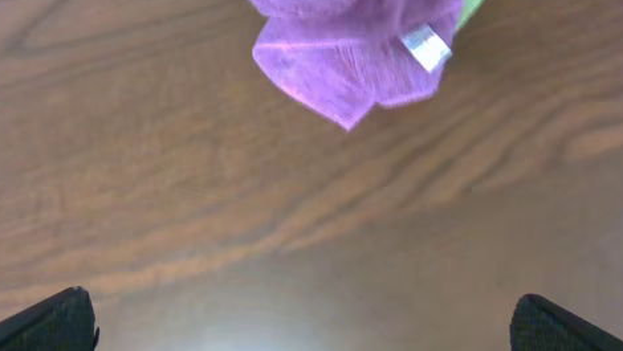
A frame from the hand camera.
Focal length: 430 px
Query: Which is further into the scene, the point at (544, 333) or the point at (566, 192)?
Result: the point at (566, 192)
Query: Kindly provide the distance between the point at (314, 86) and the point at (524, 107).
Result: 6.4 inches
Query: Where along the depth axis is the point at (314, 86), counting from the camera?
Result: 13.4 inches
